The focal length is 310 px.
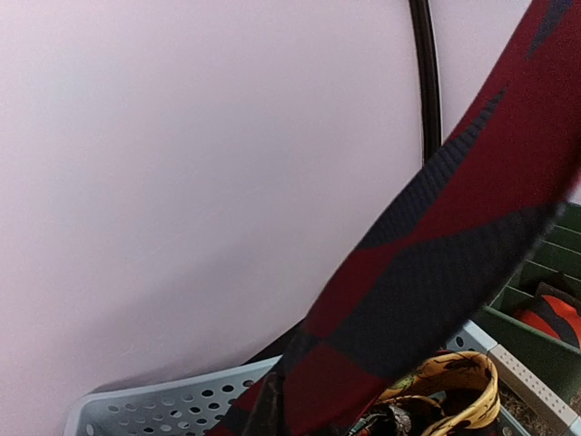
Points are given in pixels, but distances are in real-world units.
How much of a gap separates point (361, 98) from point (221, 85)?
0.714 ft

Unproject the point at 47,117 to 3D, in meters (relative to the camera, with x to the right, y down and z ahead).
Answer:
(-0.156, -0.068, 0.159)

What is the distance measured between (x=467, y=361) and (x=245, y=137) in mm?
246

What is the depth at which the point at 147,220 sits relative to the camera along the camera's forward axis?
224 millimetres

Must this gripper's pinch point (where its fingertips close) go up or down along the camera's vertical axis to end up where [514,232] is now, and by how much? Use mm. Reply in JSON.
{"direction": "up", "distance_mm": 52}

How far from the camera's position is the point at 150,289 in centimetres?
23.2

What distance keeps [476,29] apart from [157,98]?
1.798 feet

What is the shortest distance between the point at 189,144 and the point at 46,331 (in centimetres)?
18.5

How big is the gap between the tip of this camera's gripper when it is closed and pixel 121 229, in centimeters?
17.6

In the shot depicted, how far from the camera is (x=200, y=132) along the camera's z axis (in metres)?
0.242

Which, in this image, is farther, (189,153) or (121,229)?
(189,153)

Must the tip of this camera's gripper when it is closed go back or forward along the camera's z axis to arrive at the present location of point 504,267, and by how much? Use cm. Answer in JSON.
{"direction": "back", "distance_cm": 5.0}

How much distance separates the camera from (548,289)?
206mm

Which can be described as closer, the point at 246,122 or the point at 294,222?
the point at 246,122

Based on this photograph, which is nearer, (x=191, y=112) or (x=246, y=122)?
(x=191, y=112)

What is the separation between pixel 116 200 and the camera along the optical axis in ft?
0.671

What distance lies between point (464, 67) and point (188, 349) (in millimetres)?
618

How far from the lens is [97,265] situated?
0.200 metres

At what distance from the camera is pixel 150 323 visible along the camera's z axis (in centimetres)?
23.6

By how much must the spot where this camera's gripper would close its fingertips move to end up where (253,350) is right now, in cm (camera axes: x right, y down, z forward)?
(-3.5, 9.1, 23.3)

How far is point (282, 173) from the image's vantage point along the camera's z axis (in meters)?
0.313

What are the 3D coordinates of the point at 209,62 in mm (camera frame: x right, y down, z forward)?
(-62, -132, 235)

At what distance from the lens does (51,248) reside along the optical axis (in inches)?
6.85

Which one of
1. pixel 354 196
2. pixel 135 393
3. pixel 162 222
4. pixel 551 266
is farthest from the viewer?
pixel 354 196

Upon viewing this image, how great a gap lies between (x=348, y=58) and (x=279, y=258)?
263 millimetres

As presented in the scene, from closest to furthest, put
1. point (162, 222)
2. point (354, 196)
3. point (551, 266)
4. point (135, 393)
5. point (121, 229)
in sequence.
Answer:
point (135, 393) → point (121, 229) → point (162, 222) → point (551, 266) → point (354, 196)

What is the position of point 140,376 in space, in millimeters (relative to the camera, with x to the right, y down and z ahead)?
(-126, 139, 231)
